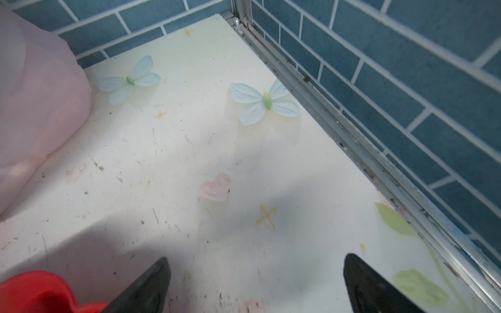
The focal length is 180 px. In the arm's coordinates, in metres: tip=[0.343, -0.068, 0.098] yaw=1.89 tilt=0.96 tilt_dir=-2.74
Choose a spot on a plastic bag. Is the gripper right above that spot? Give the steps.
Plastic bag: at (44, 83)
Where the gripper would land: (261, 261)
Error right in the picture ≈ -0.262 m
Error up in the picture ≈ 0.177 m
Picture right, in the arm's axes = (cos(yaw), sin(yaw)) = (cos(1.89), sin(1.89)) = (-0.314, 0.949)
Picture up, in the arm's axes = (-sin(yaw), cos(yaw)) = (-0.949, -0.314)
Move = error right * picture right + error up * picture up = -0.262 * (-0.314, 0.949) + 0.177 * (-0.949, -0.314) = (-0.086, -0.304) m
Target = tip + move = (0.343, -0.068) + (-0.086, -0.304) = (0.257, -0.372) m
Distance to move = sqrt((-0.086)^2 + (-0.304)^2) = 0.316 m
Lined up (within 0.02 m)? 0.316 >= 0.02, so no
